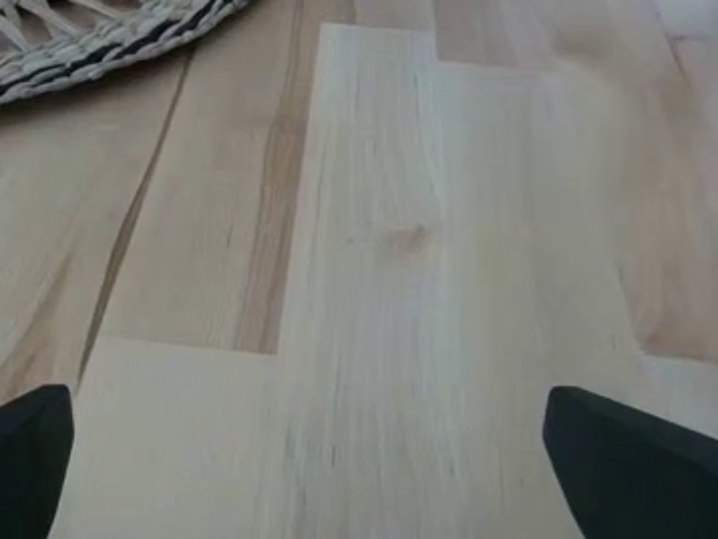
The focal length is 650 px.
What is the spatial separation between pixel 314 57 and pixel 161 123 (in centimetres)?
6.5

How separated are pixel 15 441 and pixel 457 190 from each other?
5.83 inches

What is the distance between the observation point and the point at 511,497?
0.138 metres

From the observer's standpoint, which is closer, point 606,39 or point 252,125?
point 252,125

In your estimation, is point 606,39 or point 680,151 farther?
point 606,39

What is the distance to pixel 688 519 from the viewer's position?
0.270ft

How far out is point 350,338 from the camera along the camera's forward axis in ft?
0.518

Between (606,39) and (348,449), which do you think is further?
(606,39)

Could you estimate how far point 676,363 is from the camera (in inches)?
6.60

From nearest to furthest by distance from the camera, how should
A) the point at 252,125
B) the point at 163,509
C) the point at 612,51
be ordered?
the point at 163,509 → the point at 252,125 → the point at 612,51

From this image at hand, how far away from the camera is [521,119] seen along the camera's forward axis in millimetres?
226

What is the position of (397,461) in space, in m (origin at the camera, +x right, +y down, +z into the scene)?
(0.008, 0.041, 0.139)

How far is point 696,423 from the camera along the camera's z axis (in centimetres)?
15.7

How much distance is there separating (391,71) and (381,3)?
4.9 centimetres

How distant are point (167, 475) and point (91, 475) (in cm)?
1.6

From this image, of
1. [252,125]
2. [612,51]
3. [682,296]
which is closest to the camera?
[682,296]

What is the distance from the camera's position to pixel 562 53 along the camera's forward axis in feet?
0.841

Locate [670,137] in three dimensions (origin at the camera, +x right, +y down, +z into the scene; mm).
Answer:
(98, -42, 229)

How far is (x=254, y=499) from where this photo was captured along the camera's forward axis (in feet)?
0.421

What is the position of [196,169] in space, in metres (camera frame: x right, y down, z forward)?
(-0.049, -0.030, 0.190)

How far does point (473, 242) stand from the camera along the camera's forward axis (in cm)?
18.6

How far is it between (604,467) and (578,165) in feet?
0.443

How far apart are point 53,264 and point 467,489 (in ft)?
0.374
